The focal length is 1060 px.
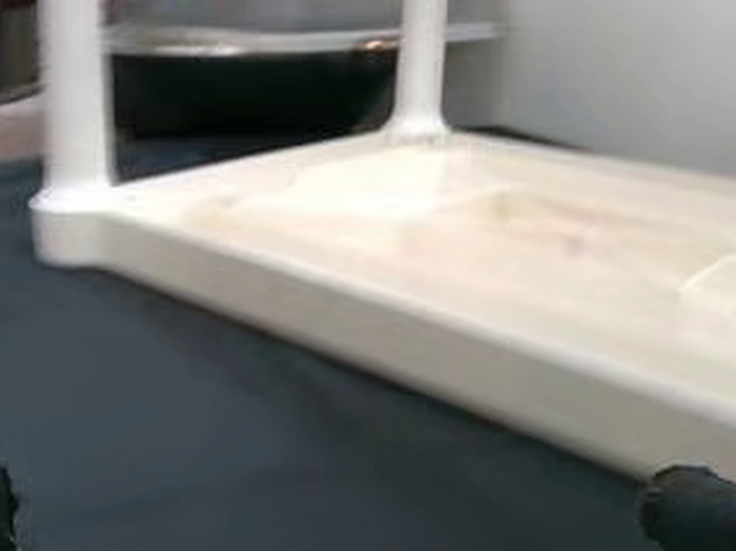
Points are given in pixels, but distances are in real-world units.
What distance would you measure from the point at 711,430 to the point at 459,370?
0.103 meters

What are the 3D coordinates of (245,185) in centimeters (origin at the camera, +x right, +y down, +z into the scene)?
(-7.5, -5.4, 65.2)

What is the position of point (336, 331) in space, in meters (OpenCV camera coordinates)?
(-0.014, 0.026, 0.479)

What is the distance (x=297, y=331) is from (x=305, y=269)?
29mm

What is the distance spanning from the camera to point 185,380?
0.452 metres

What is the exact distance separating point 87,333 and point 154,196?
130 mm

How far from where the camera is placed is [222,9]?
883 millimetres

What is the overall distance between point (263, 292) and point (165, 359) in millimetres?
61

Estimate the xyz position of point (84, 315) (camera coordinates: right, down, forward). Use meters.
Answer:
(-0.141, 0.020, 0.521)

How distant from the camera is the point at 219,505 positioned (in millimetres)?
359

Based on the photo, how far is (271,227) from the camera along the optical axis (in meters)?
0.577

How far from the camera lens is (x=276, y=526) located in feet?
1.145

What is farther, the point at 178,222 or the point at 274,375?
the point at 178,222

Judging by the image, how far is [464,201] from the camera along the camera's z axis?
0.657 m

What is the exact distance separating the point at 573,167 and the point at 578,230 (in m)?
0.127

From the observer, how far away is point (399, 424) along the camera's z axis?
0.424 metres

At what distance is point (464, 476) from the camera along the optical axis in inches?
15.26

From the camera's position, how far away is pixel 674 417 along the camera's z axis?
0.387m
